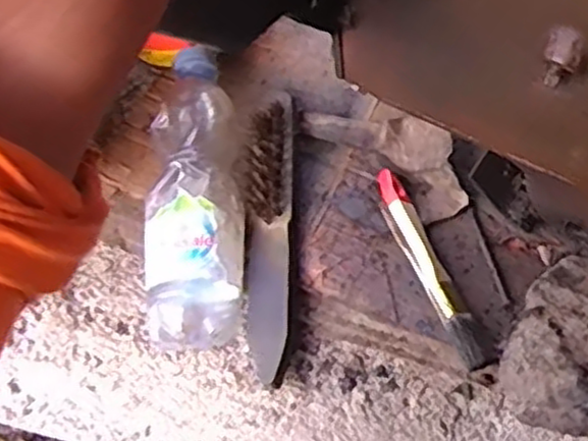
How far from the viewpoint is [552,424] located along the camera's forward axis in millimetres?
435

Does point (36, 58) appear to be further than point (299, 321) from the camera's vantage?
No

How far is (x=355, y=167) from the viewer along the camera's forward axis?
23.43 inches

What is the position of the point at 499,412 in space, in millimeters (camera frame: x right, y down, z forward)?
(148, 139, 519)

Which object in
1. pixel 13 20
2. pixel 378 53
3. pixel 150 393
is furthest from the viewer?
pixel 150 393

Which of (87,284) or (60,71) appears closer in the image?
(60,71)

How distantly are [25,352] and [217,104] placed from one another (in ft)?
0.767

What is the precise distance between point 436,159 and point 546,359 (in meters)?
0.187

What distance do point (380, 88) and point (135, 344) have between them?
268 mm

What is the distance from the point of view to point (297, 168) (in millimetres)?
608

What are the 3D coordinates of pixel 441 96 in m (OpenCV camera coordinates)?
(0.090, -0.076, 0.440)

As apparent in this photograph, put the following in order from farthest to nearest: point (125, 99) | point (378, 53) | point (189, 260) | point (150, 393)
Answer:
point (125, 99) > point (150, 393) > point (189, 260) > point (378, 53)

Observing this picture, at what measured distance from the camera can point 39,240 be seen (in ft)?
0.623

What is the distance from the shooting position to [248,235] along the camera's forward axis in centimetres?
57.5

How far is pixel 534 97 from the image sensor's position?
1.271 feet

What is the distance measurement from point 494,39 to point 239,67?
1.046ft

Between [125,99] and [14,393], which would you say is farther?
[125,99]

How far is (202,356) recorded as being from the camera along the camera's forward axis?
565mm

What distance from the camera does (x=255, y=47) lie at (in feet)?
2.169

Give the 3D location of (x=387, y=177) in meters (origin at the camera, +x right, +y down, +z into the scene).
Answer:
(0.073, -0.033, 0.569)

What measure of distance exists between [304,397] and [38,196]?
0.392 metres

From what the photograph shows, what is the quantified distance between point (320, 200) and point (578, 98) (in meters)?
0.261

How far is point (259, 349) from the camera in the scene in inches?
21.21
